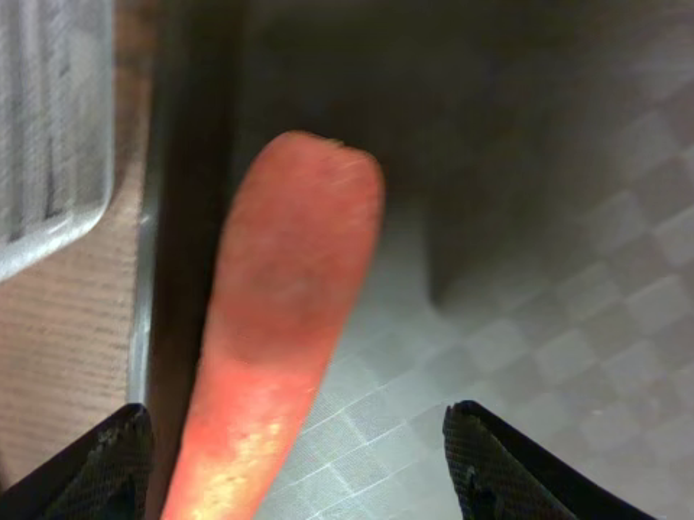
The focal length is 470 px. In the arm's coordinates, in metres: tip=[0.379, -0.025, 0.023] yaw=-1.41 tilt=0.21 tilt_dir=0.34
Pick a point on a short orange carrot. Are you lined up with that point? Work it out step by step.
Short orange carrot: pixel (284, 289)
Going straight down, the gripper lands at: (296, 419)
Error right in the image: about -0.002 m
Error up in the image: about 0.030 m
Image right, in the arm's axes = (cos(yaw), sin(yaw)) = (cos(-1.41), sin(-1.41)) = (0.160, -0.987)
Image up, in the arm's axes = (-sin(yaw), cos(yaw)) = (0.987, 0.160)
Move = error right * image right + error up * image up = -0.002 * (0.160, -0.987) + 0.030 * (0.987, 0.160) = (0.029, 0.007) m
Goal = tip + move = (0.379, -0.025) + (0.029, 0.007) = (0.408, -0.018) m
Length of the move = sqrt(0.029^2 + 0.007^2) = 0.030 m
Lined up (within 0.02 m)? 0.030 >= 0.02, so no
